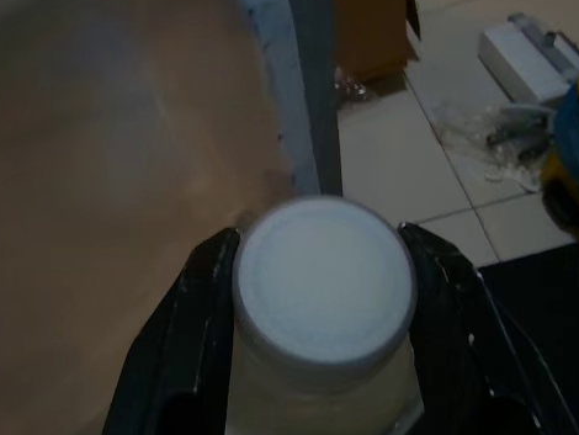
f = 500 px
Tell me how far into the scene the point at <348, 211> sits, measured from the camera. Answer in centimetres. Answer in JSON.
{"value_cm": 10.6}
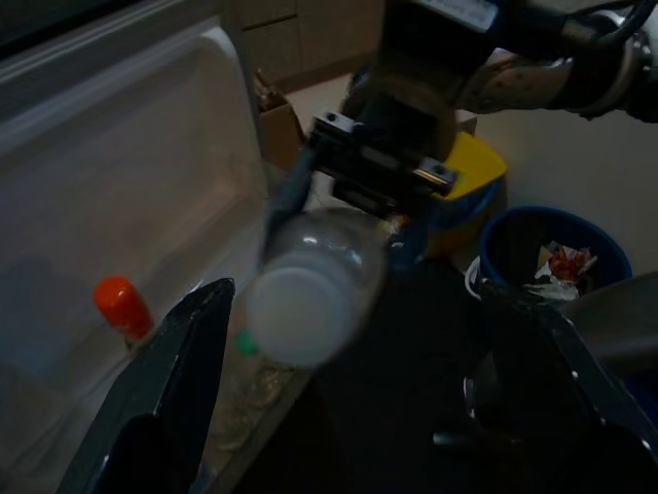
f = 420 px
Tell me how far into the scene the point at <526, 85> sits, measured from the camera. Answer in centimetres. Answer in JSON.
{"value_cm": 25.5}
